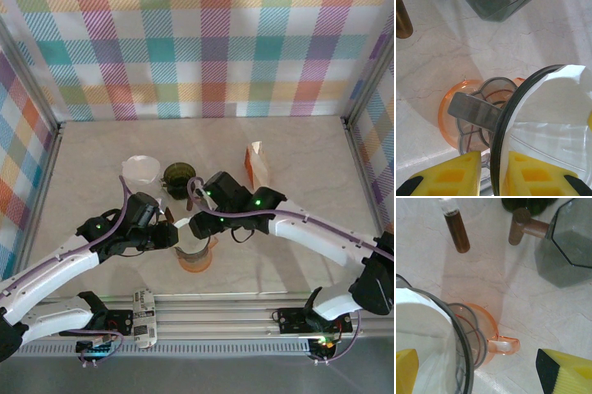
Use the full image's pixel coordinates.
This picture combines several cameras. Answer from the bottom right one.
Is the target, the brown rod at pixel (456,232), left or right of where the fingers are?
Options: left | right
left
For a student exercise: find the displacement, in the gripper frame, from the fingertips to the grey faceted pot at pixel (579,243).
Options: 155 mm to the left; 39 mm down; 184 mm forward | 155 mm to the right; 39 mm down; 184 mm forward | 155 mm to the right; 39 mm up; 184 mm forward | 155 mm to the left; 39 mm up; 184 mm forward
155 mm to the right; 39 mm up; 184 mm forward
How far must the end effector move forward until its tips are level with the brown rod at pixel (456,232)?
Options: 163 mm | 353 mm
163 mm
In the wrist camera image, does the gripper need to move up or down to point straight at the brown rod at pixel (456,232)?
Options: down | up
up
